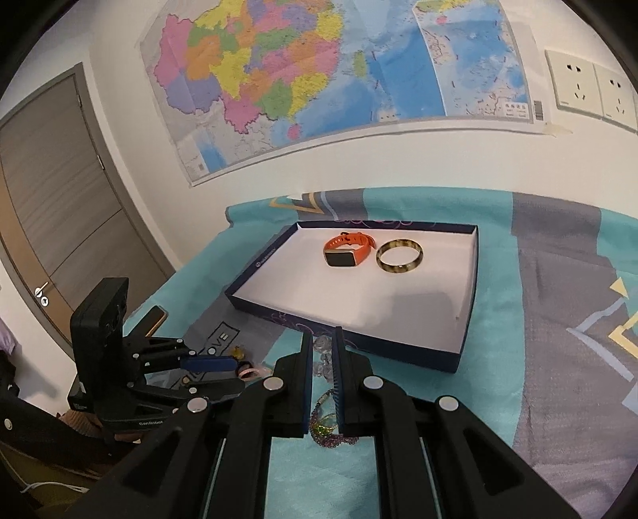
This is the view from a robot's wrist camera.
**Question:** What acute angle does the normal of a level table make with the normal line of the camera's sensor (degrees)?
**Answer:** 57

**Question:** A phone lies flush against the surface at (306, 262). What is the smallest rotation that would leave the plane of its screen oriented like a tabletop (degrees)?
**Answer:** 0

